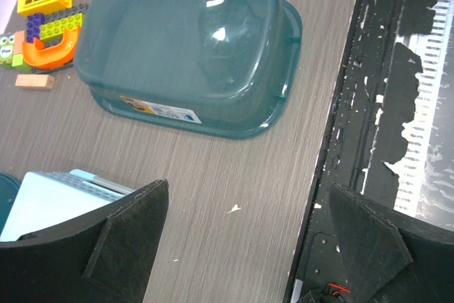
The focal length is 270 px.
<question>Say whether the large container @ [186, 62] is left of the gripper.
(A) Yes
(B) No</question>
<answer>(A)</answer>
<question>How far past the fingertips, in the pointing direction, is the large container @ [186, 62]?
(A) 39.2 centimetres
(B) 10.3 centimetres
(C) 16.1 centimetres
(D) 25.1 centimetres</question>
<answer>(D)</answer>
